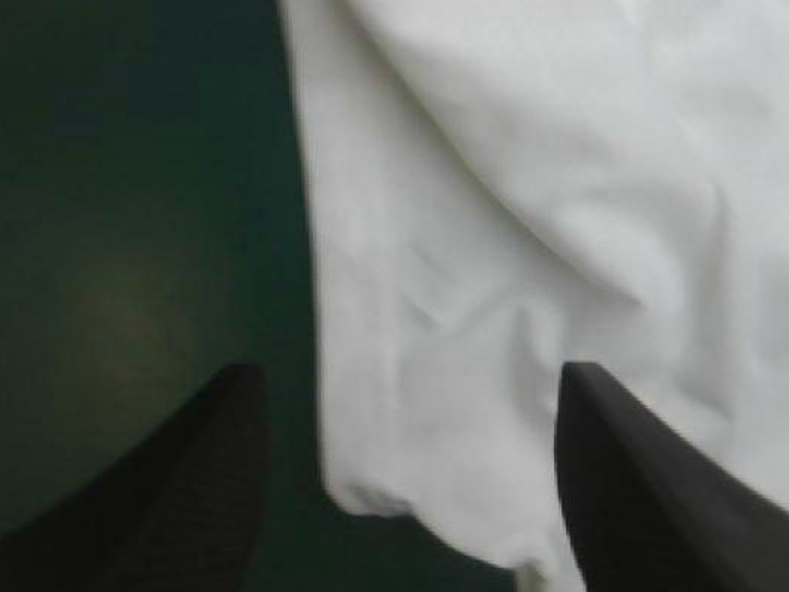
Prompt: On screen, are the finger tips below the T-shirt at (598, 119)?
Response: yes

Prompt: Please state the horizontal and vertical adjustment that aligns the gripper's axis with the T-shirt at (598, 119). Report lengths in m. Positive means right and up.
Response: (0.05, 0.03)

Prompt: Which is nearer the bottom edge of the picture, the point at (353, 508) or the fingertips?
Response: the point at (353, 508)

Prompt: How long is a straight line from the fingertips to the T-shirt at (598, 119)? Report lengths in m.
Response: 0.10

